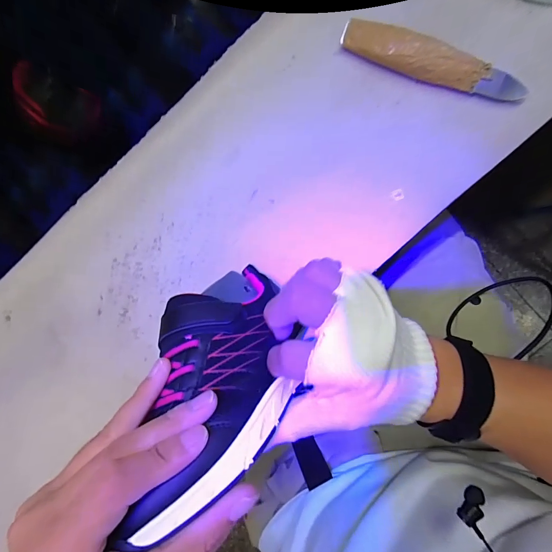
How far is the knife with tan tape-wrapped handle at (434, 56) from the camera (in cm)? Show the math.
Edge pixels: (344, 27), (526, 96)
Physical size ≈ 17.4 cm
Size in the image = sqrt((526 - 344)^2 + (96 - 27)^2) = 195 px
Focal length ≈ 340 px
Distance = focal length * physical size / size in the image = 340 * 17.4 / 195 = 30.3 cm
